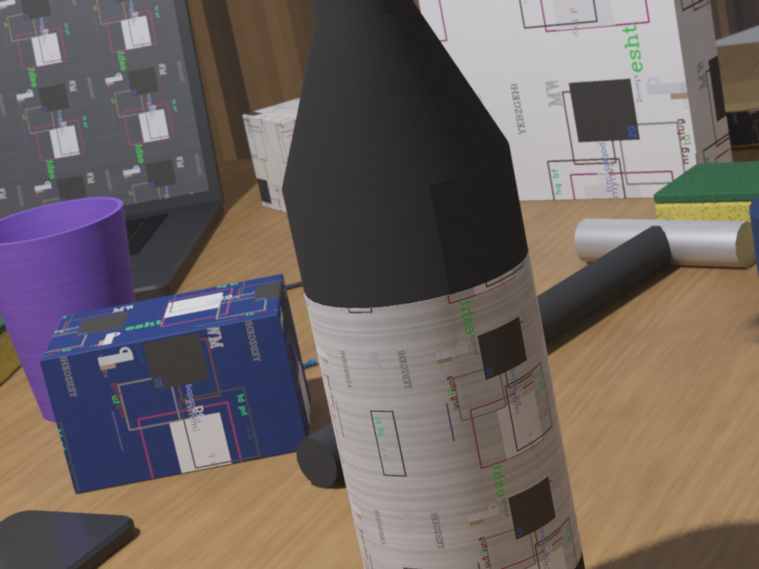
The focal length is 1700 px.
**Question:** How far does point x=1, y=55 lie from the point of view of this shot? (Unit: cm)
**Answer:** 137.5 cm.

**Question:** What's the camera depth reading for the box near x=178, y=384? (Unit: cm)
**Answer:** 83.2 cm.

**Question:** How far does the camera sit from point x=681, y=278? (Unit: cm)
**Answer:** 98.7 cm.

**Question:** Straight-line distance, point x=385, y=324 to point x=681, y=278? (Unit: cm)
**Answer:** 48.3 cm.

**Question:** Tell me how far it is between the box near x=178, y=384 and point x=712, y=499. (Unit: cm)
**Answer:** 27.2 cm.

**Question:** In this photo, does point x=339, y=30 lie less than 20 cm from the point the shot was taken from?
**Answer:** No.

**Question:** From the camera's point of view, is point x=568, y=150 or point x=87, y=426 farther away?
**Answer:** Point x=568, y=150.

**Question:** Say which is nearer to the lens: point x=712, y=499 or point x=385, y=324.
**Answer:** Point x=385, y=324.

